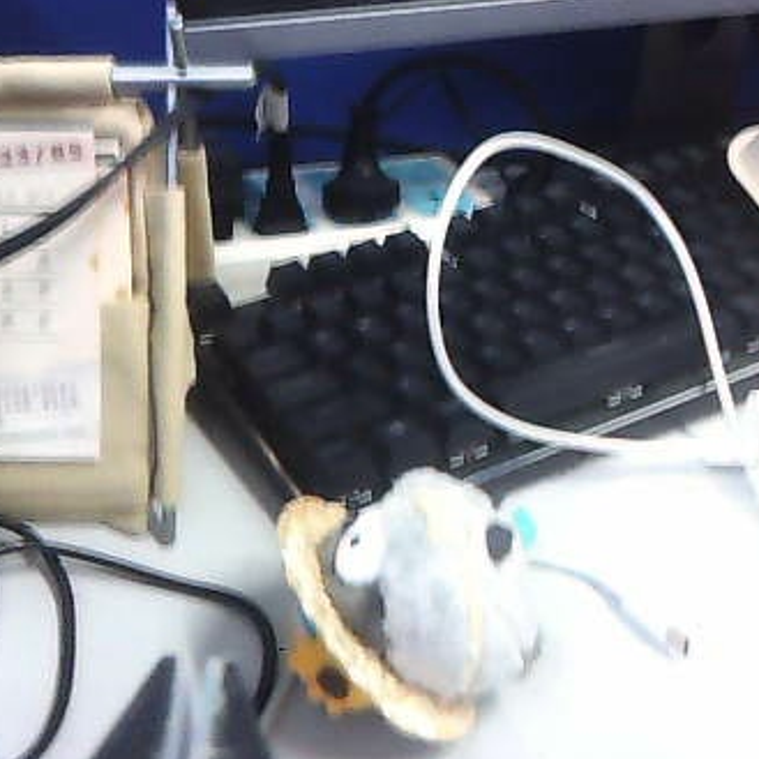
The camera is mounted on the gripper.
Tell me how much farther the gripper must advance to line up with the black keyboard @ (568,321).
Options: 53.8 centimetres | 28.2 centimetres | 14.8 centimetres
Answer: 28.2 centimetres
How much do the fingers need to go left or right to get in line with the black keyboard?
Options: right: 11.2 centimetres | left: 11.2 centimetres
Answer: right: 11.2 centimetres
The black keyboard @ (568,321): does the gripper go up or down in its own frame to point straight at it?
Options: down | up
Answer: down
